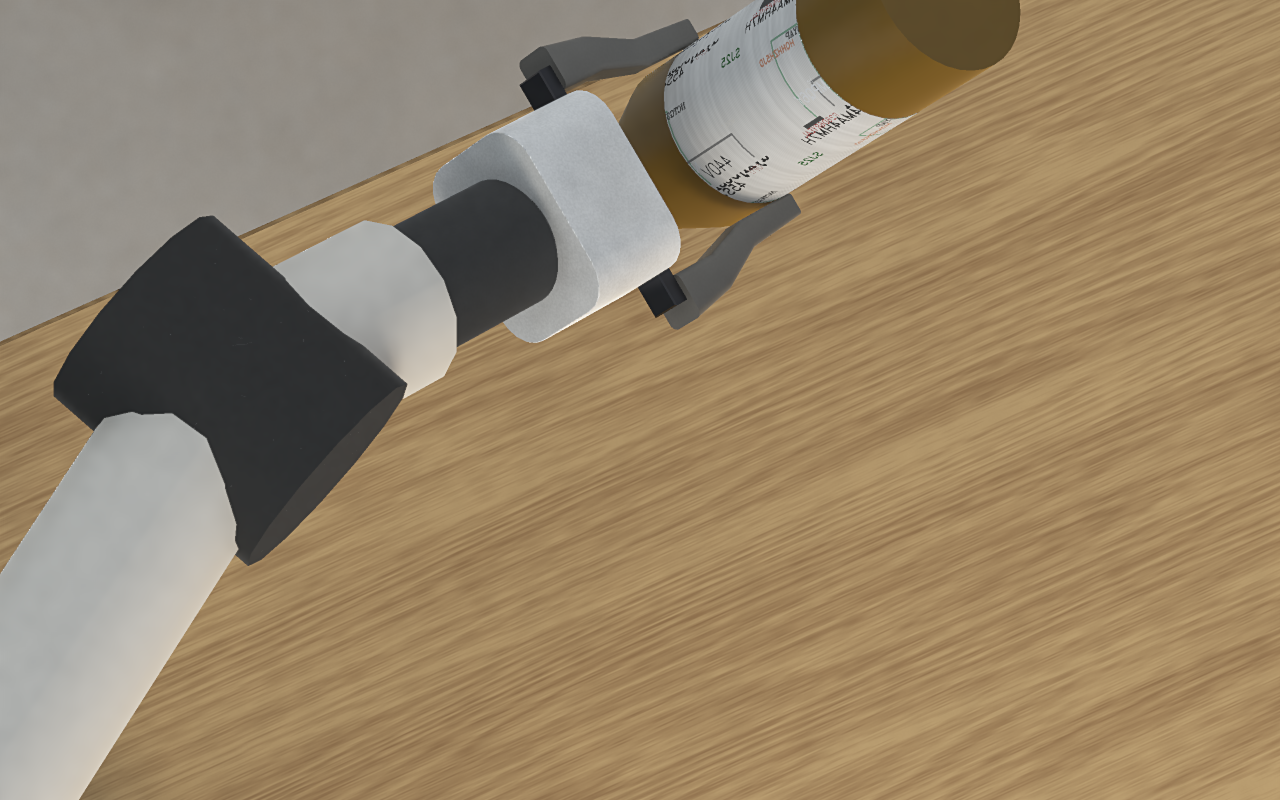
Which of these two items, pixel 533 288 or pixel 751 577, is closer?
pixel 533 288

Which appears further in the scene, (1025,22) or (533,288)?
(1025,22)

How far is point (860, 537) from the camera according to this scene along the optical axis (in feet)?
4.995

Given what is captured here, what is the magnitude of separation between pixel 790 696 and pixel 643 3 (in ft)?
2.478

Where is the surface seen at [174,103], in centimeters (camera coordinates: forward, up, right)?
(218.8, 16.3, -25.6)

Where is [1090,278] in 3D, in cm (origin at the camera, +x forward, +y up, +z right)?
(153.2, 4.7, 17.3)

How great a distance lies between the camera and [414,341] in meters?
1.213

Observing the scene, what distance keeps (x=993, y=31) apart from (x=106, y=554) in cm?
33.3

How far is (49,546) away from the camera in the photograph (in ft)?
3.792

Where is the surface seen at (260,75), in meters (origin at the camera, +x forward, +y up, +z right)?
(2.189, 0.178, -0.209)

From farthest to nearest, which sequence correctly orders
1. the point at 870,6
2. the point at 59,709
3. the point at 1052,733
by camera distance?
1. the point at 1052,733
2. the point at 870,6
3. the point at 59,709

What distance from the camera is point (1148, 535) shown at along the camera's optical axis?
1523 mm

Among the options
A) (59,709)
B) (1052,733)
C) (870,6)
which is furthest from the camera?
(1052,733)

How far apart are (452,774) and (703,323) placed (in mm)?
197

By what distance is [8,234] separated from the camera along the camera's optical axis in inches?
85.84

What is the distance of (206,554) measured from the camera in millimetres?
1167

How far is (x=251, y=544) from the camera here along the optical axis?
3.855 feet

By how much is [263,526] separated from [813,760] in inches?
15.81

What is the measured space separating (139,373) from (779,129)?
0.811 ft

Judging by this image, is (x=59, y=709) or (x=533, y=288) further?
(x=533, y=288)

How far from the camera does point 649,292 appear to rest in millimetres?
1307

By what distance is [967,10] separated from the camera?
126.4cm
